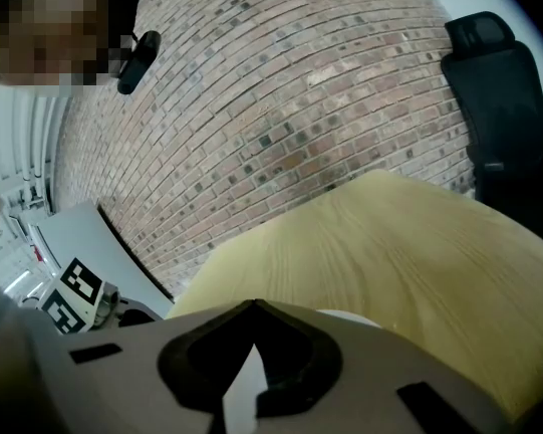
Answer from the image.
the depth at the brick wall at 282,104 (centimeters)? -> 51.3 centimeters from the camera.
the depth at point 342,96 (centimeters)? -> 47.4 centimeters from the camera.
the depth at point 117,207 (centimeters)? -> 80.8 centimeters from the camera.
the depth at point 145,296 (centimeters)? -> 93.2 centimeters from the camera.
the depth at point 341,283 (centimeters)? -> 16.1 centimeters from the camera.
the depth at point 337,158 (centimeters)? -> 57.2 centimeters from the camera.
